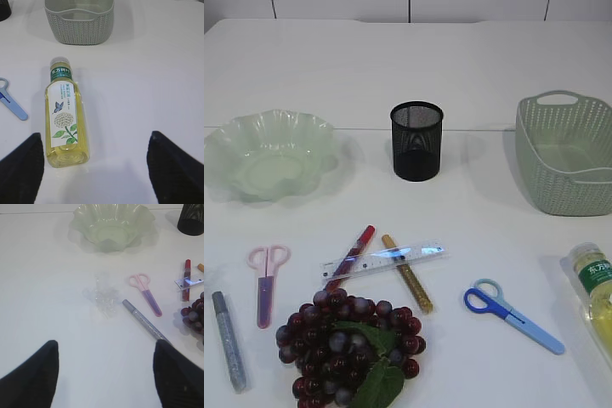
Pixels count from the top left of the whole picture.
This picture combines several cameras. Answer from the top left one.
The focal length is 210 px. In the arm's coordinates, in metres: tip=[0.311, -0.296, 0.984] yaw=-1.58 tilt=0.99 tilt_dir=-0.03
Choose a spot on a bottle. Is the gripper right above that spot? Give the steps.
Bottle: at (65, 114)
Spot straight below the gripper: (87, 191)
Offset right in the picture: about -0.035 m
Offset up in the picture: about 0.099 m
Picture right, in the arm's axes = (cos(yaw), sin(yaw)) = (cos(-1.58), sin(-1.58)) = (-0.009, -1.000)
Picture up, in the arm's axes = (-sin(yaw), cos(yaw)) = (1.000, -0.009)
Move = offset right * picture right + offset up * picture up = -0.035 * (-0.009, -1.000) + 0.099 * (1.000, -0.009) = (0.099, 0.034) m
Goal = tip + move = (0.311, -0.296) + (0.099, 0.034) = (0.410, -0.262) m
Length of the move = sqrt(0.099^2 + 0.034^2) = 0.105 m
Lined up (within 0.02 m)? 0.105 >= 0.02, so no
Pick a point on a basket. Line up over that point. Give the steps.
Basket: at (79, 19)
Spot straight below the gripper: (87, 191)
Offset right in the picture: about -0.019 m
Offset up in the picture: about 0.321 m
Picture right, in the arm's axes = (cos(yaw), sin(yaw)) = (cos(-1.58), sin(-1.58)) = (-0.009, -1.000)
Picture up, in the arm's axes = (-sin(yaw), cos(yaw)) = (1.000, -0.009)
Move = offset right * picture right + offset up * picture up = -0.019 * (-0.009, -1.000) + 0.321 * (1.000, -0.009) = (0.321, 0.016) m
Goal = tip + move = (0.311, -0.296) + (0.321, 0.016) = (0.632, -0.280) m
Length of the move = sqrt(0.321^2 + 0.016^2) = 0.321 m
Lined up to begin with (within 0.02 m)? 0.321 >= 0.02, so no
